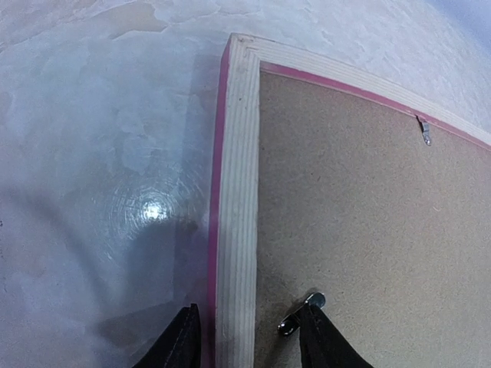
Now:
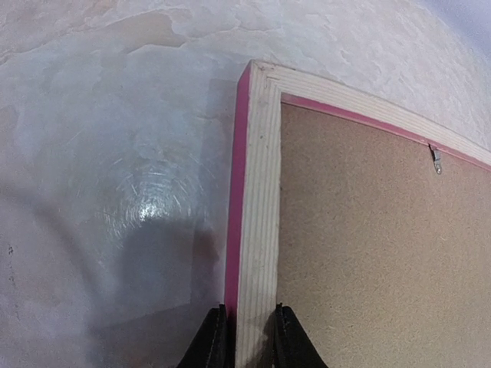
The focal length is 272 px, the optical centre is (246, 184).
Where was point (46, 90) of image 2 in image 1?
[37, 76]
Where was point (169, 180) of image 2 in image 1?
[149, 152]
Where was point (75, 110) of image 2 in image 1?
[63, 91]
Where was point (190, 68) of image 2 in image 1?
[171, 50]
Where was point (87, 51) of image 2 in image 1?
[75, 39]
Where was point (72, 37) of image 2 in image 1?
[62, 27]
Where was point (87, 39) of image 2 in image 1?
[76, 28]
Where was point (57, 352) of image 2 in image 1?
[41, 324]
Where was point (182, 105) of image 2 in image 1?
[162, 83]
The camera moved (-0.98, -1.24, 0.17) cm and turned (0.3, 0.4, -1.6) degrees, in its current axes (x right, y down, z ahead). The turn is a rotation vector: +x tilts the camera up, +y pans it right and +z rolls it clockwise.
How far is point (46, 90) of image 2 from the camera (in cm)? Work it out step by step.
In image 1: (37, 76)
Lens distortion: too large to triangulate
Depth by eye ~ 9.5 cm
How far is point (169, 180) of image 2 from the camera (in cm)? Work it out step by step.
In image 1: (149, 152)
Lens distortion: small
Without the rotation = (149, 152) rotated by (-0.3, -0.4, 1.6) degrees = (148, 151)
Disparity in y = 151 - 180 = -29 px
Pixels from centre = 151 - 184 = -33 px
Depth = (focal length * move down - pixels from centre * move ahead) / disparity = (272 * (-1.24) - (-33) * 0.17) / (-29) = (-337.28 - (-5.61)) / (-29) = -331.67 / (-29) = 11.4 cm
